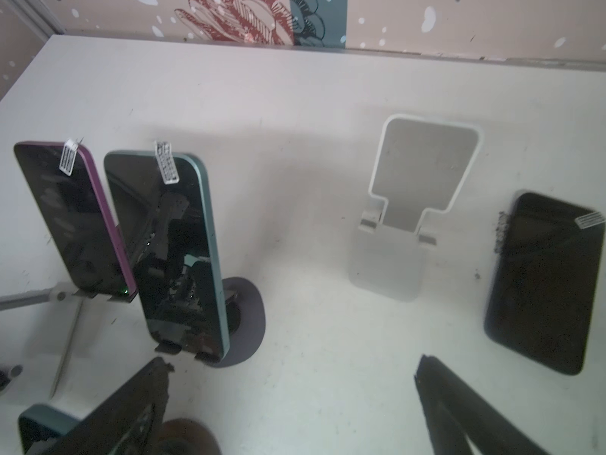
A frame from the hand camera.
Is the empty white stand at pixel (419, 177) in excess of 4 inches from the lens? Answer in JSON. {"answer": true}
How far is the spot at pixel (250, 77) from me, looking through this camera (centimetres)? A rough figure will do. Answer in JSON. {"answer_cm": 39}
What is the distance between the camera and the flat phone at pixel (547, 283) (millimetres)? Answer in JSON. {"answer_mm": 242}
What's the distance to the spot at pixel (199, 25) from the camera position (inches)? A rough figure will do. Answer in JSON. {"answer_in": 18}
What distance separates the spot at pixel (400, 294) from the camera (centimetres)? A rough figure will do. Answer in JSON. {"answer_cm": 26}
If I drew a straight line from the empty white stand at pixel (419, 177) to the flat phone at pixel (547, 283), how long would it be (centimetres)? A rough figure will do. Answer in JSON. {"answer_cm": 16}
